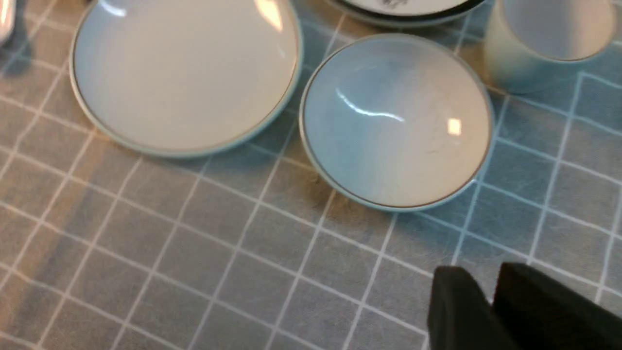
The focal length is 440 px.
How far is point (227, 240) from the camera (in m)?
0.32
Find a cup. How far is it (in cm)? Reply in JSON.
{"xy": [547, 34], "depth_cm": 29.7}
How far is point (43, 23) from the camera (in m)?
0.37
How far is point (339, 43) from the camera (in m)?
0.36
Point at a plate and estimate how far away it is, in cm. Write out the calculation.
Position in the image: (186, 64)
Opposite edges: (71, 78), (298, 78)
Apparent size = 298 - 71 = 227 px
Physical size ≈ 17.3 cm
Depth = focal length · physical size / apparent size = 440 · 17.3 / 227 = 33.5 cm
